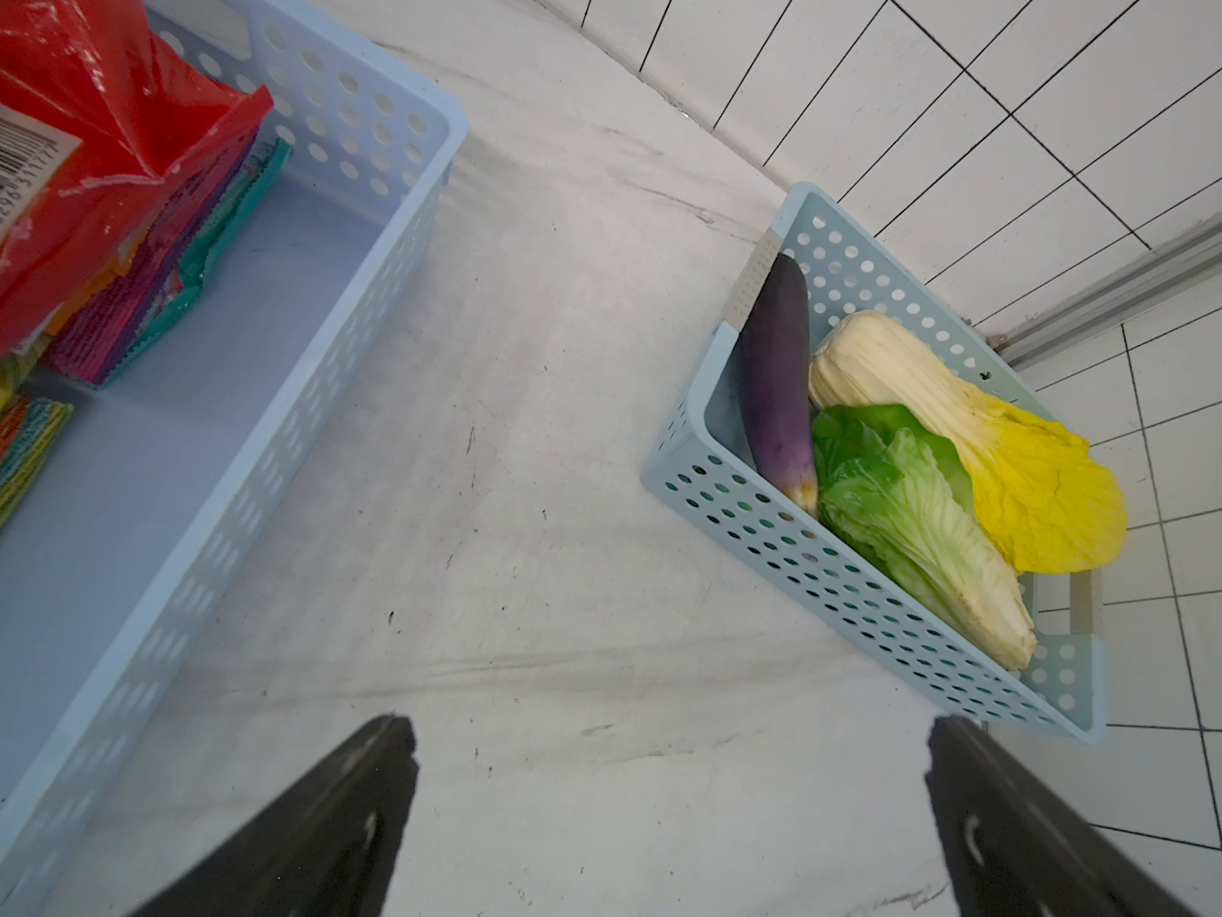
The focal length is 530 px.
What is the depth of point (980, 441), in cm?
33.6
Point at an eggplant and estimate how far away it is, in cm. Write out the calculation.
Position in the image: (774, 336)
Edge pixels: (739, 388), (806, 385)
Apparent size = √((806 − 739)² + (388 − 385)²) = 67 px
True size ≈ 4.0 cm
Distance = focal length × true size ÷ apparent size = 530 × 4.0 ÷ 67 = 31.6 cm
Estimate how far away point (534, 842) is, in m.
0.23
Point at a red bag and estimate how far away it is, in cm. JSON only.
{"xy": [76, 118], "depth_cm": 15.5}
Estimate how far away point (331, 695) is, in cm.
21.3
